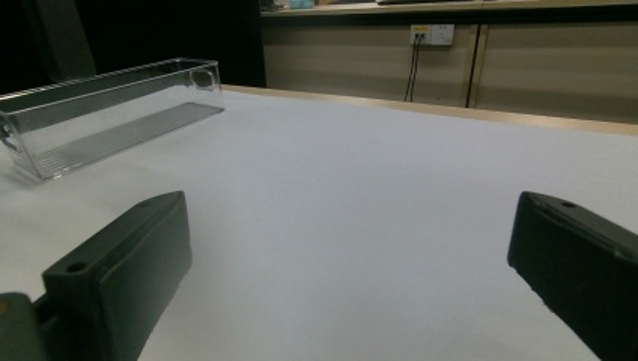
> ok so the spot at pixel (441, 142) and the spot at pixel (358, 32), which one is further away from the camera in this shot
the spot at pixel (358, 32)
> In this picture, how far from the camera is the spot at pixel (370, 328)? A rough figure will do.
The spot at pixel (370, 328) sits about 170mm away.
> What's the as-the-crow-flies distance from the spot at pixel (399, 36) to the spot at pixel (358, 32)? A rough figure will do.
approx 191mm
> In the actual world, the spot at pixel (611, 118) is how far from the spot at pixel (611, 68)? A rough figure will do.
The distance is about 193mm.
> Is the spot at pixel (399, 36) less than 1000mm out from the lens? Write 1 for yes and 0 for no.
0
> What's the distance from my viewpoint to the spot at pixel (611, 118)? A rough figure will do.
The depth is 1260mm.
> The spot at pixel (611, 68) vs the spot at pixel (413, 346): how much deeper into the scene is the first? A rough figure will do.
1030mm farther.
